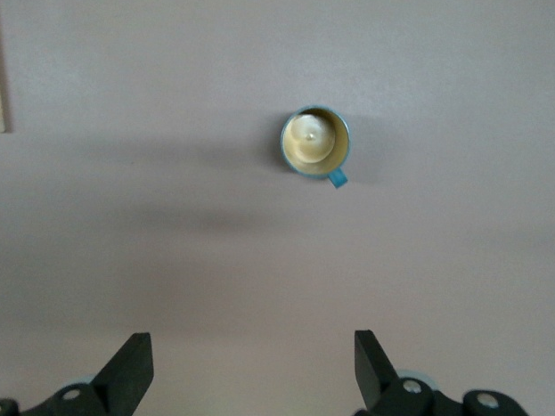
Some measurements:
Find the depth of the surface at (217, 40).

45.9 cm.

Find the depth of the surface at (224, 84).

47.3 cm.

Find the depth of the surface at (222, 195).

51.4 cm.

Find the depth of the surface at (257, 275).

54.5 cm.

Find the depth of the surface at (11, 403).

10.2 cm.

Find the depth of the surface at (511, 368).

57.6 cm.

